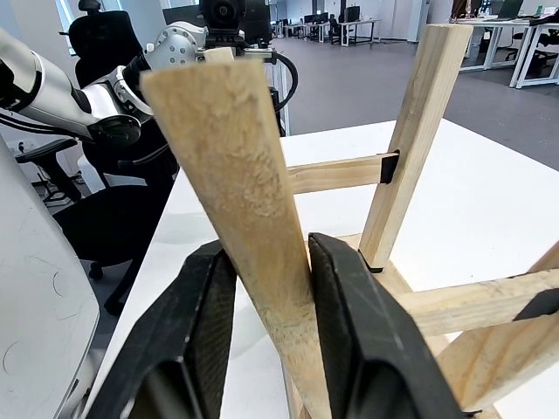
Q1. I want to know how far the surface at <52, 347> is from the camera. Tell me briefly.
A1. 21.3 cm or so.

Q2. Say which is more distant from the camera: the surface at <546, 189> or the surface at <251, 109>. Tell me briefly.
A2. Probably the surface at <546, 189>.

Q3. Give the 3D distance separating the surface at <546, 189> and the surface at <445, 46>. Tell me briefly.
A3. Around 41.7 cm.

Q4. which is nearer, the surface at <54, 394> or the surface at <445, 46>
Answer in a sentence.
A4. The surface at <445, 46> is closer to the camera.

